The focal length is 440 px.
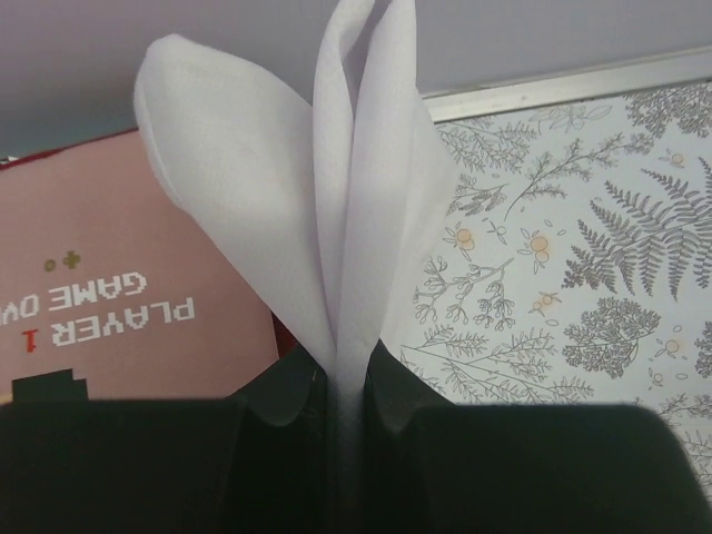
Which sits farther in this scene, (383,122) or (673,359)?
(673,359)

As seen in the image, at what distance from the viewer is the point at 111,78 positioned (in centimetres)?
28.5

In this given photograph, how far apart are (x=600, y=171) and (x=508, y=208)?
7.6cm

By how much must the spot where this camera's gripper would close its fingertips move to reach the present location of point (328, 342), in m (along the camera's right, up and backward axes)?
(-0.003, 0.000, 0.039)

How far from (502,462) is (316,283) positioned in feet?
0.29

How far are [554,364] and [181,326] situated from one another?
10.48 inches

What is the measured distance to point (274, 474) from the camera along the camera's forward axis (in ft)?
0.17

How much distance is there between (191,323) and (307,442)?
20.1 cm

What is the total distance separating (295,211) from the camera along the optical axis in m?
0.12

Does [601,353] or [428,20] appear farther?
[601,353]

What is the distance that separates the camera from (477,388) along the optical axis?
1.086ft

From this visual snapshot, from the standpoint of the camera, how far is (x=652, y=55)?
1.131 ft

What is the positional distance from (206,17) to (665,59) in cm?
34.8

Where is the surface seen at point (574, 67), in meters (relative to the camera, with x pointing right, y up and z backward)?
(0.184, 0.165, -0.350)

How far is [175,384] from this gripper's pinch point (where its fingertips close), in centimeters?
14.8

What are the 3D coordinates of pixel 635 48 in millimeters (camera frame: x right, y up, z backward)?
(222, 171, -331)

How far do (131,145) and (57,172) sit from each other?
52mm

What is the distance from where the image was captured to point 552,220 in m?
0.34

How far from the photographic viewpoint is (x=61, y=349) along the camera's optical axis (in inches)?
9.69

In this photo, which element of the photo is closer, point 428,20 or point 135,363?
point 135,363

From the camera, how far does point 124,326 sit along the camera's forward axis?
9.85 inches

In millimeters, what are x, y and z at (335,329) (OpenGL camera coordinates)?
(-3, -15, -113)

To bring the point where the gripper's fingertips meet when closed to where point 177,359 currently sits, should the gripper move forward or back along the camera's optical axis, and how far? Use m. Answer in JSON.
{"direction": "forward", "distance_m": 0.102}

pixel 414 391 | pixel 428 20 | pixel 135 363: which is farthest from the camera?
pixel 428 20

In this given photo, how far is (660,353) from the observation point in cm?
32.1

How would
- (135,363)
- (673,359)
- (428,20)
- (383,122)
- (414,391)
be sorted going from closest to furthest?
(414,391) < (383,122) < (135,363) < (428,20) < (673,359)

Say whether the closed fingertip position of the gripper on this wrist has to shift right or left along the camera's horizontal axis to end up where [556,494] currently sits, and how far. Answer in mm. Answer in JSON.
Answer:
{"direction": "right", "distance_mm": 16}
